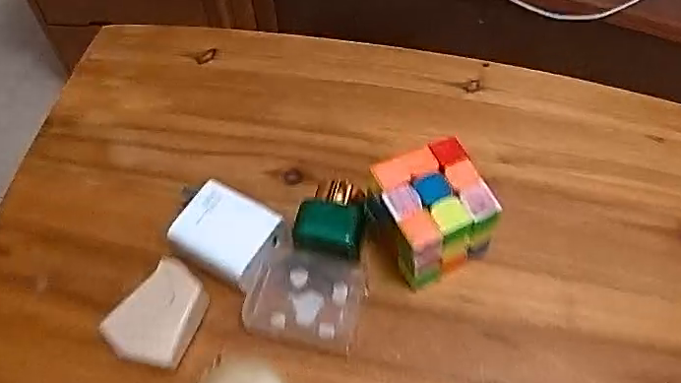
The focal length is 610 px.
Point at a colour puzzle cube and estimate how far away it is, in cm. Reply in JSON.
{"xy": [435, 206], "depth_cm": 30.9}
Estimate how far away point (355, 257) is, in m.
0.332
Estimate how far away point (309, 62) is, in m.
0.433
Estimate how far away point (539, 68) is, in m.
1.045
